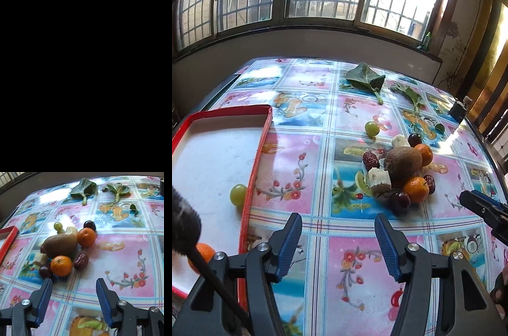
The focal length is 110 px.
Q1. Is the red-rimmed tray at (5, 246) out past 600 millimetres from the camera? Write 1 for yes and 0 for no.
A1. 0

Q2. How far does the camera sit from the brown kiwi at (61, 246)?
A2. Around 197 millimetres

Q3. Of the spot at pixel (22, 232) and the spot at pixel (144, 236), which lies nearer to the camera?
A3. The spot at pixel (144, 236)

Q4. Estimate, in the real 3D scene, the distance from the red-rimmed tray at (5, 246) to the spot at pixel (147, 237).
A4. Around 362 millimetres

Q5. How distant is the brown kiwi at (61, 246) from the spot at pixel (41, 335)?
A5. Around 158 millimetres

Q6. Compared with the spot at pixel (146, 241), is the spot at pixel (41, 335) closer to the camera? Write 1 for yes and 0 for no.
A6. 1

